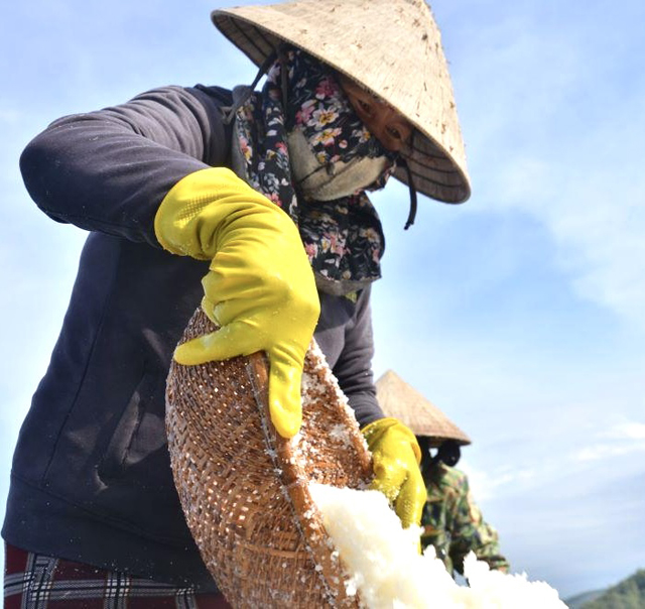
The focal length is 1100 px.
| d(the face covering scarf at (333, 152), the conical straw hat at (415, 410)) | 2.19 meters |
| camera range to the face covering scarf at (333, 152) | 1.39 meters |
